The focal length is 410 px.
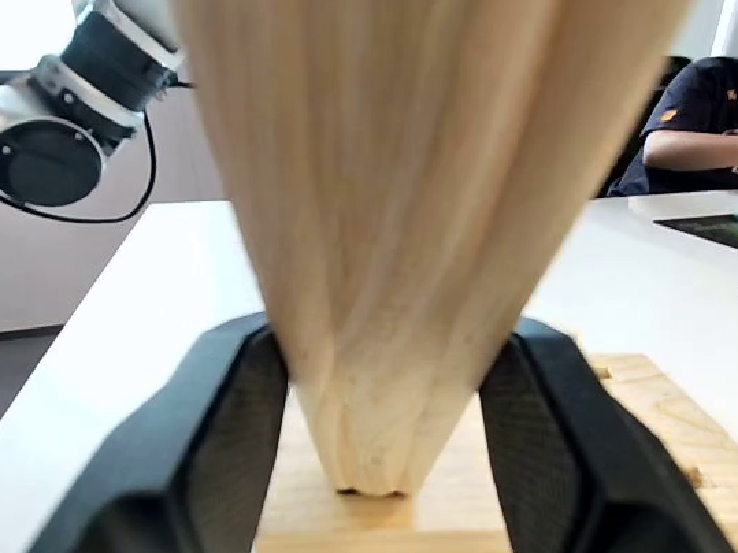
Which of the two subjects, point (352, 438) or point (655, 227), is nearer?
point (352, 438)

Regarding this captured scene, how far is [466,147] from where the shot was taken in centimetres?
5.1

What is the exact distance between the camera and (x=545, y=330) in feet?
0.239

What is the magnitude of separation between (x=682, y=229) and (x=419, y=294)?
2.564 feet

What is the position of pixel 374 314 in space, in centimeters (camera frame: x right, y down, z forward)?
(0.1, 0.6, 6.7)

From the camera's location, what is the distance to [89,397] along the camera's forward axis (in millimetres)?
274

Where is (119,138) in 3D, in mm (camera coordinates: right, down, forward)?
(-184, -101, 316)

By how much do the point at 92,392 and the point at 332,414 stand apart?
0.263 m

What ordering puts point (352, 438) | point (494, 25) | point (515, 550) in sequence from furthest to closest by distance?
point (352, 438) > point (515, 550) > point (494, 25)

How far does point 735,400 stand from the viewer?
269 millimetres

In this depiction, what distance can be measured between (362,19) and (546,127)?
0.95 inches

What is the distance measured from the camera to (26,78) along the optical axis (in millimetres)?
299

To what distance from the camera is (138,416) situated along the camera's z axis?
2.36 inches

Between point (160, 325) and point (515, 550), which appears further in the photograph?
point (160, 325)

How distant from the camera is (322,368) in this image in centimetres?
8.0

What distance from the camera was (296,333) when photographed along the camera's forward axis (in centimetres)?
7.3

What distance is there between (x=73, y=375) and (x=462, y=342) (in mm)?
327

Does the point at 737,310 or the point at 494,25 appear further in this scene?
the point at 737,310

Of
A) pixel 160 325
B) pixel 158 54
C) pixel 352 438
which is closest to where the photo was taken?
pixel 352 438

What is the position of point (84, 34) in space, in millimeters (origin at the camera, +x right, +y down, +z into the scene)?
(-185, -156, 282)

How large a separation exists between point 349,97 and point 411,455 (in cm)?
9.7

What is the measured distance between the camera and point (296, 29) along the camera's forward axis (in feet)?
0.147

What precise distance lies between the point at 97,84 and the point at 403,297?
1.063 ft
